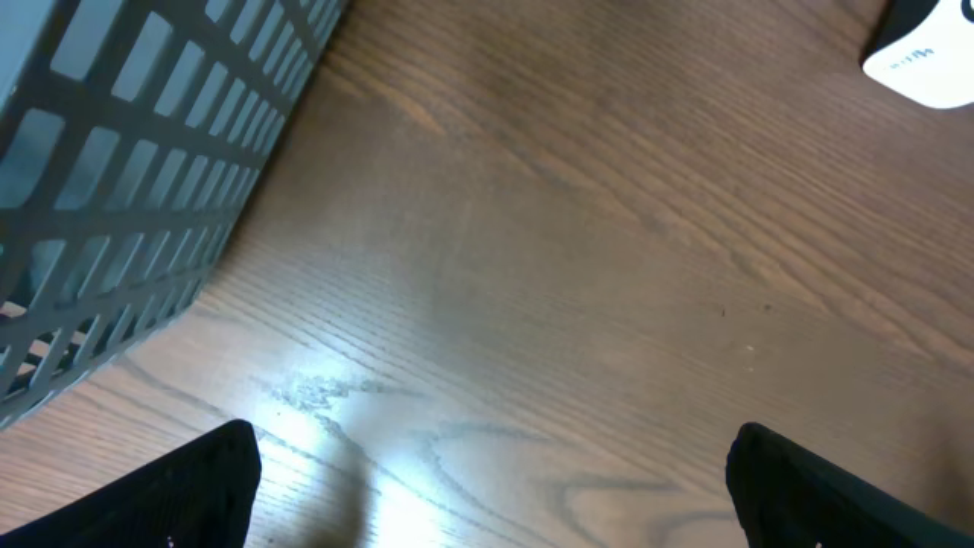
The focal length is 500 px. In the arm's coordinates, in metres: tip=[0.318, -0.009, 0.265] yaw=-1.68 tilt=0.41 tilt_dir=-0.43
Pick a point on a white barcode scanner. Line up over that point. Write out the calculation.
White barcode scanner: pixel (921, 52)
Where the gripper would land: (438, 296)
Gap right in the picture ≈ 0.345 m
Gap up in the picture ≈ 0.179 m
Picture right, in the arm's axes = (cos(yaw), sin(yaw)) = (cos(-1.68), sin(-1.68)) = (-0.109, -0.994)
Picture up, in the arm's axes = (-sin(yaw), cos(yaw)) = (0.994, -0.109)
Move = gap right * picture right + gap up * picture up = 0.345 * (-0.109, -0.994) + 0.179 * (0.994, -0.109) = (0.140, -0.362) m
Target = tip + move = (0.318, -0.009) + (0.140, -0.362) = (0.458, -0.371) m
Distance to move = sqrt(0.140^2 + (-0.362)^2) = 0.388 m
Lined up before the move (within 0.02 m)? 0.388 >= 0.02, so no
